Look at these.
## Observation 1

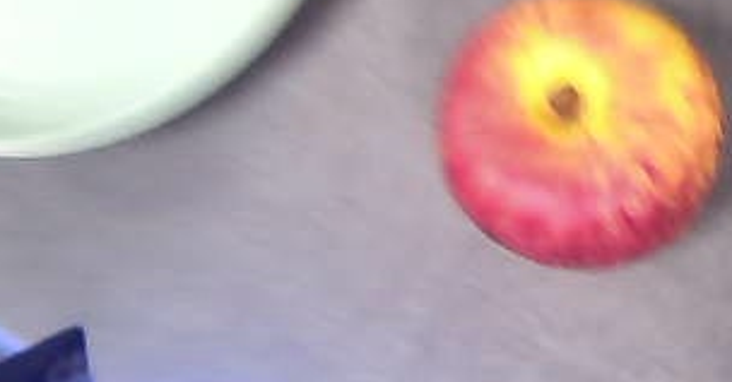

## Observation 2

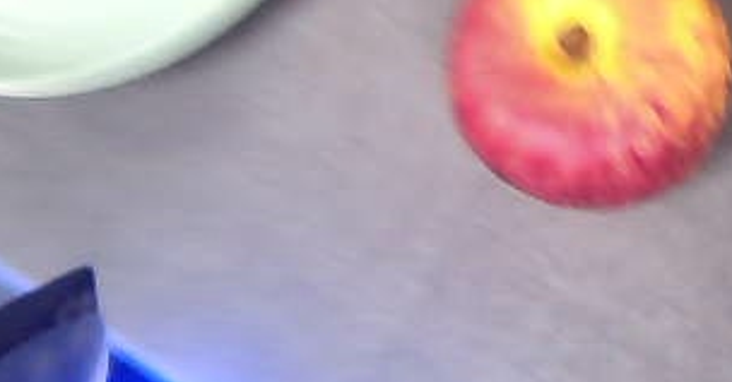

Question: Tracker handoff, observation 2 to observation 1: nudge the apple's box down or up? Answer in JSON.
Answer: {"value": "down"}

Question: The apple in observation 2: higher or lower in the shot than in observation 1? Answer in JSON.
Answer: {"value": "higher"}

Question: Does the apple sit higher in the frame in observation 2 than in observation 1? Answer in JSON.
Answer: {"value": "yes"}

